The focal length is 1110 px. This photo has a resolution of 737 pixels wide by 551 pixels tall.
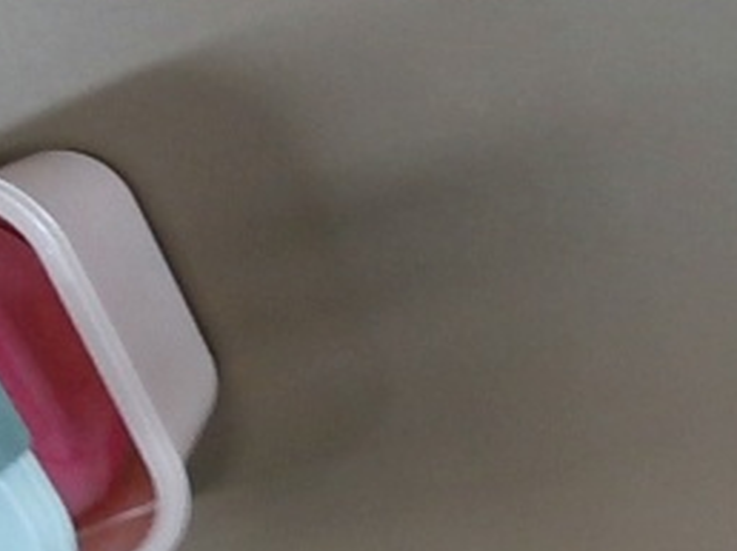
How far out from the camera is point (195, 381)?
0.652m

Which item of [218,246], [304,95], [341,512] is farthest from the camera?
[341,512]

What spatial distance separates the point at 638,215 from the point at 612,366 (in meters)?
0.096

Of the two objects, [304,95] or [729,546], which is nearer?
[304,95]

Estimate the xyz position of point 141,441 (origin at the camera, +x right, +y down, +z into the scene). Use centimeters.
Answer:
(-11.1, 8.1, 55.5)

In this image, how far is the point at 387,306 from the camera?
66.7cm

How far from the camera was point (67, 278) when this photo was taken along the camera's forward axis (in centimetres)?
52.5

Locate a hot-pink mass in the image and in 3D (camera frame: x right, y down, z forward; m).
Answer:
(15, 315), at (-0.165, 0.018, 0.530)

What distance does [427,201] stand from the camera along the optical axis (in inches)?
25.06

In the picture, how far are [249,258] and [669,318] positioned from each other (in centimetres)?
25.1

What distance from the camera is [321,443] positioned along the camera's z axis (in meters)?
0.714

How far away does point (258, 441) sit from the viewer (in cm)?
72.3

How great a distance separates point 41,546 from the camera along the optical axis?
1.704 feet

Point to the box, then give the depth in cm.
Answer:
(147, 332), 59.7 cm

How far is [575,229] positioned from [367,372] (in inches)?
6.27

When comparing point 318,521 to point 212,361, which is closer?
point 212,361

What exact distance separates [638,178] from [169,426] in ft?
0.939

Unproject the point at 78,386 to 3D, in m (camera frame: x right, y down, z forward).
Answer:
(-0.141, 0.054, 0.551)

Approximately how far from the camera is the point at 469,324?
2.166 feet
